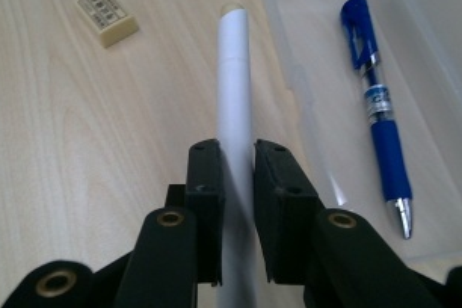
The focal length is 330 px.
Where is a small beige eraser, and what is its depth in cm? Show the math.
Location: (113, 23)
Edges: (92, 24), (121, 7)
Span in pixels = √((121 − 92)² + (24 − 7)²) = 34 px
True span ≈ 1.9 cm
Distance from the camera = focal length × true span ÷ span in pixels = 330 × 1.9 ÷ 34 = 18.4 cm
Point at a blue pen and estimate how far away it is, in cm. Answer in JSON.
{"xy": [355, 17], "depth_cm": 18.8}
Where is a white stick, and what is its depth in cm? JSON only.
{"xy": [236, 295], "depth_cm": 8.0}
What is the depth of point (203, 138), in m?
0.166
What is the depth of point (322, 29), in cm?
19.8
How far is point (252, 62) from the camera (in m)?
0.186
